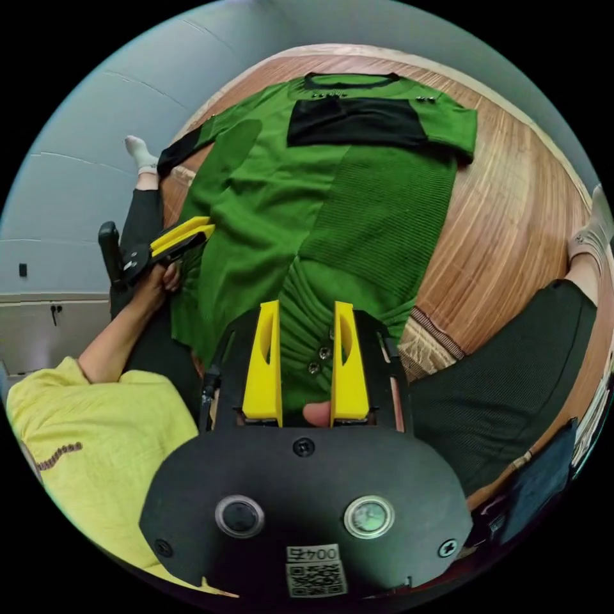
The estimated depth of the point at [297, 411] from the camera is 25 centimetres.
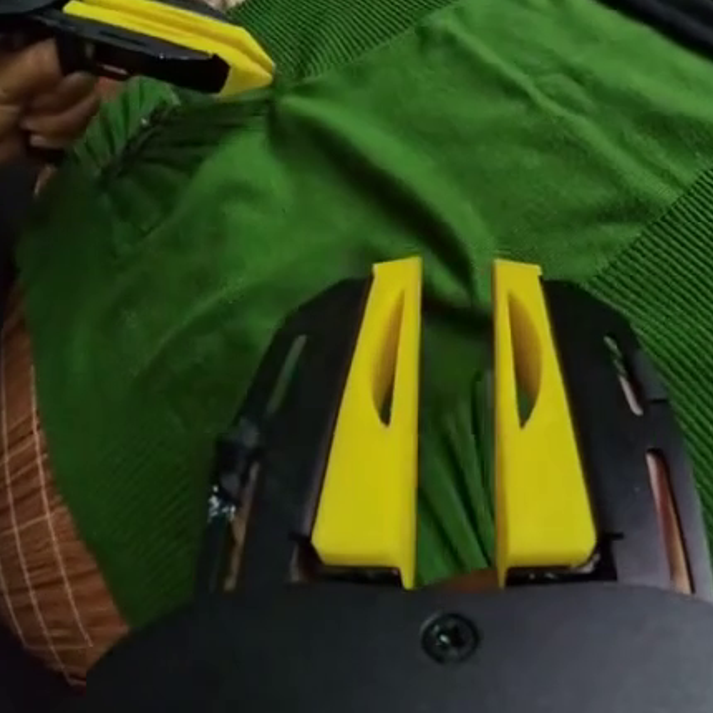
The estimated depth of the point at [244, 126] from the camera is 25 centimetres.
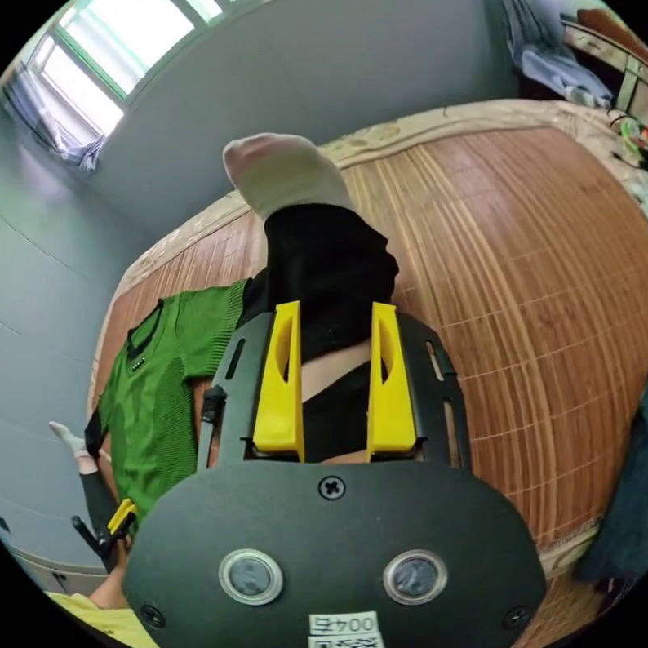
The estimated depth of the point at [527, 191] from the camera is 24 centimetres.
